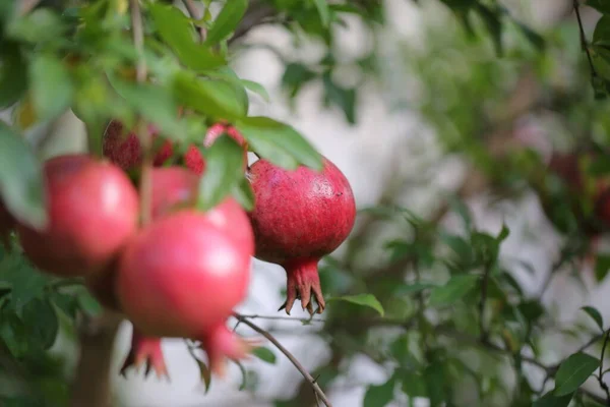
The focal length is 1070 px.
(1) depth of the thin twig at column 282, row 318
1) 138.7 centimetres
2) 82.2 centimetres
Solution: 2
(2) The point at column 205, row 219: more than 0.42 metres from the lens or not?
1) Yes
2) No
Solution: 1
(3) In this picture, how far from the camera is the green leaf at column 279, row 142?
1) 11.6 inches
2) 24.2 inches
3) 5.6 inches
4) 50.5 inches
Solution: 2
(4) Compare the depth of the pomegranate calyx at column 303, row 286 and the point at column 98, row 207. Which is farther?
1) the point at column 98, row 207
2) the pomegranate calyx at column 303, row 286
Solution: 2
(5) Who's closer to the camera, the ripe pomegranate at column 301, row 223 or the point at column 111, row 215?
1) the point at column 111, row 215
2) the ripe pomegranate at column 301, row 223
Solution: 1
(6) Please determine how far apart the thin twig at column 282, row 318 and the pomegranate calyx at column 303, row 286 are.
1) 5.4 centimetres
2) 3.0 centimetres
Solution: 1
